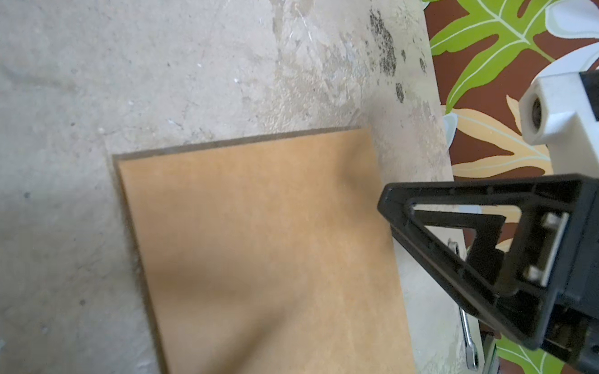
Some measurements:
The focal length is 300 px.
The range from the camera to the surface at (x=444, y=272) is 13.8 cm.
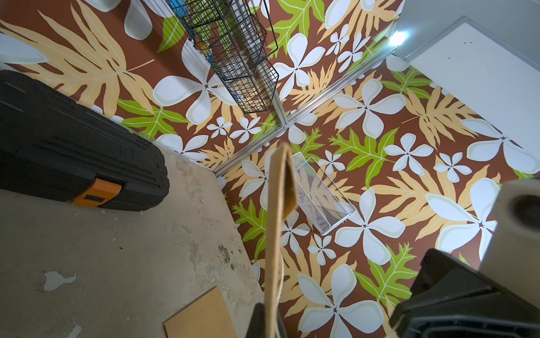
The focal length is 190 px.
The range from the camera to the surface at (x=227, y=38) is 44.4 cm.
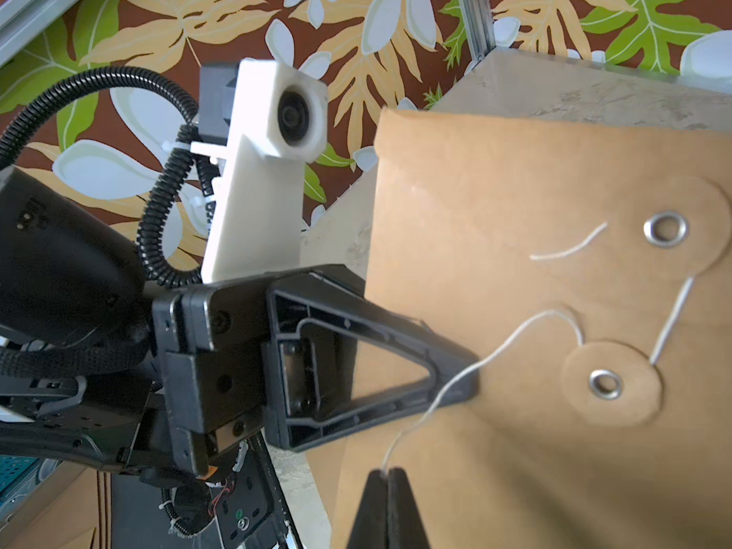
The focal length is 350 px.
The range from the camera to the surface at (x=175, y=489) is 50.1 cm.
